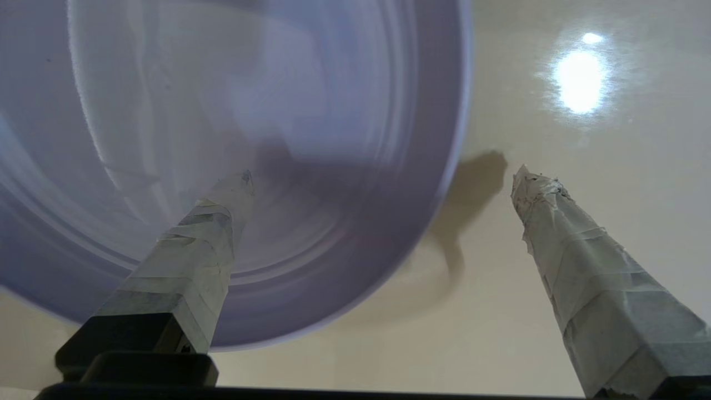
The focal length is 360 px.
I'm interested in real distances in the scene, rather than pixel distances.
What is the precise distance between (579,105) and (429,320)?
4.09 inches

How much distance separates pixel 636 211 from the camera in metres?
0.135

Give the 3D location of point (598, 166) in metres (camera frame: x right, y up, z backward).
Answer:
(0.087, 0.013, -0.129)

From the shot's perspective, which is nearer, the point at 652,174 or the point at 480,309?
the point at 652,174

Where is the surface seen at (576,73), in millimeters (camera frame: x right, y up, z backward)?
(72, 43, -117)

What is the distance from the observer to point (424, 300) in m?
0.155

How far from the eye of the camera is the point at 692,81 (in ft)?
0.380

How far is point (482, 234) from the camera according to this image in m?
0.142

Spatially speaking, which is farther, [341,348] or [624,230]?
[341,348]

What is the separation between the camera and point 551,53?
11.5 centimetres

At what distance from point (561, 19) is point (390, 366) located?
15.7 centimetres

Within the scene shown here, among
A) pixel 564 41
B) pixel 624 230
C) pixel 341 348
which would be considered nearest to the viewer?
pixel 564 41

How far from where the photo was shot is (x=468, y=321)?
15.8 cm

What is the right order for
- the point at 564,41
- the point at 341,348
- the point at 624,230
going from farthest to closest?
1. the point at 341,348
2. the point at 624,230
3. the point at 564,41

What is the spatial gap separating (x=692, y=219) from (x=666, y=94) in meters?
0.052

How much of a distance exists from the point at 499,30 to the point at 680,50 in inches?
2.26

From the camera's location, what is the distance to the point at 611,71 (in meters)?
0.116

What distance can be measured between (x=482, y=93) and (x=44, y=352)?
0.240 meters

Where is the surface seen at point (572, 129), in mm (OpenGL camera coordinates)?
(75, 25, -124)

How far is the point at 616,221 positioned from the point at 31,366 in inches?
11.24

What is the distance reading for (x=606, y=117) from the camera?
122 millimetres

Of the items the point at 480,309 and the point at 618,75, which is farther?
the point at 480,309

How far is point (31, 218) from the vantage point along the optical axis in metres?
0.144
